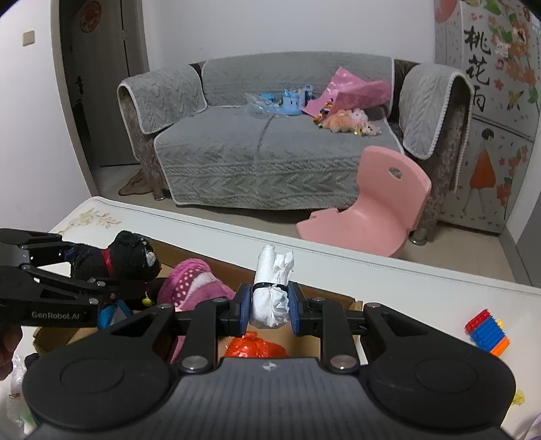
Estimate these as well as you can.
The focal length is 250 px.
When you look at this photo, can you tell me which of the two, the spot at (217, 188) or the spot at (338, 298), is positioned farther away from the camera that took it? Reply in plain English.
Farther: the spot at (217, 188)

Would you say the spot at (378, 53) is behind the white rolled cloth, depth-wise, from the camera's view? (Y/N)
Y

How far away from the viewer does the spot at (289, 245) sit? Reply in plain English.
About 14.4 in.

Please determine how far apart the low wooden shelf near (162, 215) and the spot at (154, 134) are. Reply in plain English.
I don't see a low wooden shelf.

